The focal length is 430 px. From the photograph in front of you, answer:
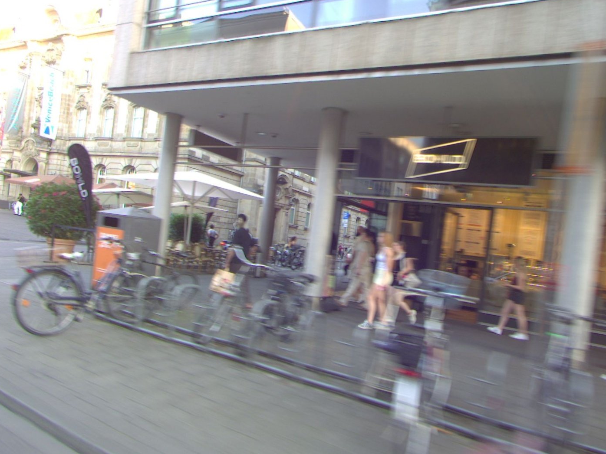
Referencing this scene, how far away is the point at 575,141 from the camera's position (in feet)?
7.37

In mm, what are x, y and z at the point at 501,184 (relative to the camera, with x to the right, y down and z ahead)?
(3059, -630, 6456)

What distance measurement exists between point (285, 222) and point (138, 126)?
1504cm

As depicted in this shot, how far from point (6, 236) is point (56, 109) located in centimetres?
2635

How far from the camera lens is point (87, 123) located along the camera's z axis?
132 ft

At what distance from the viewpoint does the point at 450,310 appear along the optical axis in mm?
3617

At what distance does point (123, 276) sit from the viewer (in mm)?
5829

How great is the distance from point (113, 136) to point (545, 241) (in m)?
35.8

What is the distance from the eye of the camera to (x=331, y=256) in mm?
9753

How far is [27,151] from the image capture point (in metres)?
43.1

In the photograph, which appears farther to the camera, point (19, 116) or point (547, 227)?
point (19, 116)

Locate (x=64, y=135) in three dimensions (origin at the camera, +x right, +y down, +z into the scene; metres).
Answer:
(-21.94, -8.15, 41.55)

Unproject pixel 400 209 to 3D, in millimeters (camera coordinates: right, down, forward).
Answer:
(2734, -479, 11862)

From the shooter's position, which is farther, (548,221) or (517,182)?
(548,221)

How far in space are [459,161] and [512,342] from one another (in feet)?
11.2

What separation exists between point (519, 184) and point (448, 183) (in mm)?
1055

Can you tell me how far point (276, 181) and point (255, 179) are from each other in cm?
2458

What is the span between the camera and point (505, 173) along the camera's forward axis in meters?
6.49

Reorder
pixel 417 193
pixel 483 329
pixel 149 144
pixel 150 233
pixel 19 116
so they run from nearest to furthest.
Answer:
pixel 150 233 → pixel 483 329 → pixel 417 193 → pixel 149 144 → pixel 19 116

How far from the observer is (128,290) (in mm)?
5883

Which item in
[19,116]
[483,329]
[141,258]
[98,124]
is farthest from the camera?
[19,116]

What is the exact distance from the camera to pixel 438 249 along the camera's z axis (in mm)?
10082

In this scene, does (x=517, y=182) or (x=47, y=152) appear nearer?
(x=517, y=182)
